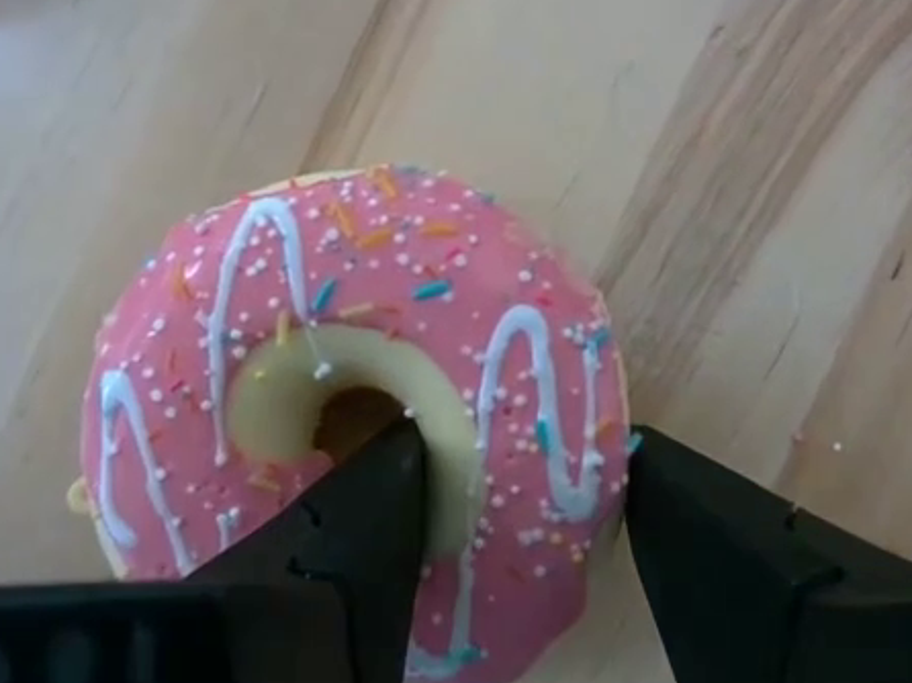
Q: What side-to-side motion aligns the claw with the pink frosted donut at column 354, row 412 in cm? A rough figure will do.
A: 3 left
